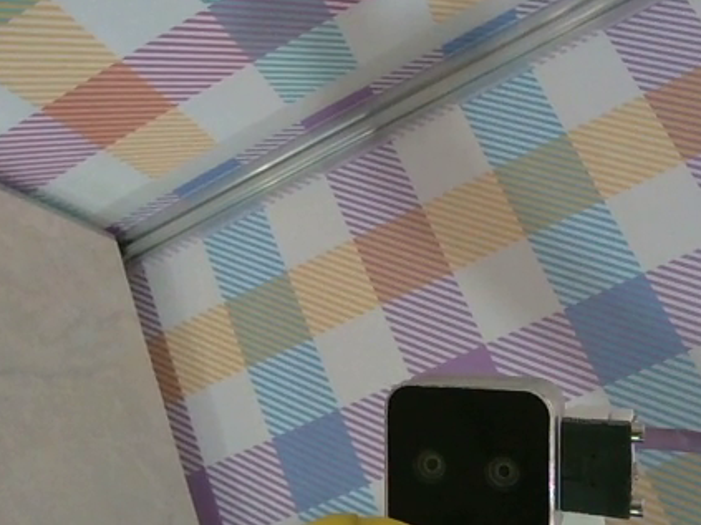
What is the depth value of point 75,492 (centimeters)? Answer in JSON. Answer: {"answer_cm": 51.2}
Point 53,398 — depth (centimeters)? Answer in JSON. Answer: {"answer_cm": 54.1}
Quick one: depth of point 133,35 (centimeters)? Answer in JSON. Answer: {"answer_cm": 55.3}
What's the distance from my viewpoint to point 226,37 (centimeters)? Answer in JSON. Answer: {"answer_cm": 59.7}
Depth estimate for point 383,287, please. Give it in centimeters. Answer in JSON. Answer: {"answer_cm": 74.3}
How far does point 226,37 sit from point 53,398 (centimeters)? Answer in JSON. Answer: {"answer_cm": 35.0}
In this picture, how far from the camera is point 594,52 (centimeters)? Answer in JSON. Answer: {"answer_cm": 73.7}
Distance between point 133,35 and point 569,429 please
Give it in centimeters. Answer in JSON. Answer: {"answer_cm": 51.7}
